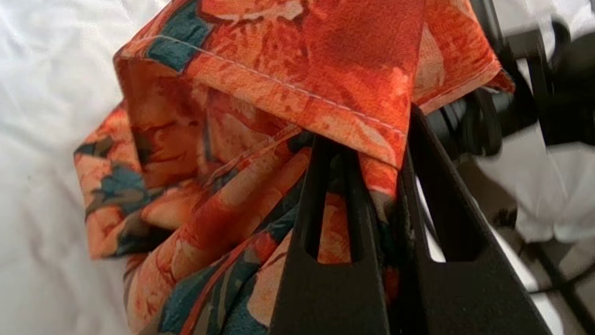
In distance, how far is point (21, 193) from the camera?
1.404ft

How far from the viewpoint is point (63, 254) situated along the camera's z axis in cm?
42.1

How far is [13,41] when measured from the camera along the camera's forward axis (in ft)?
1.595

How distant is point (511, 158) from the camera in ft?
3.574

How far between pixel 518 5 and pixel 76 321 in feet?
3.146

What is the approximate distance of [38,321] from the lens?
0.393 m

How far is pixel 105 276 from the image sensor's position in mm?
427

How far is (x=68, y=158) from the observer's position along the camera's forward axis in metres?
0.458

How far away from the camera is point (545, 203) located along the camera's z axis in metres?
1.064

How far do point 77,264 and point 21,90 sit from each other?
17.3 centimetres

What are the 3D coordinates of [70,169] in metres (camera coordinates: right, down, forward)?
(-0.200, 0.001, 0.455)

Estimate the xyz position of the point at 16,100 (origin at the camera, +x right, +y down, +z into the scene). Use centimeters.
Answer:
(-25.3, -6.1, 46.2)

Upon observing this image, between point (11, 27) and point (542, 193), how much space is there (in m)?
1.011

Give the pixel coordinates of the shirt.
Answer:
(309,27)
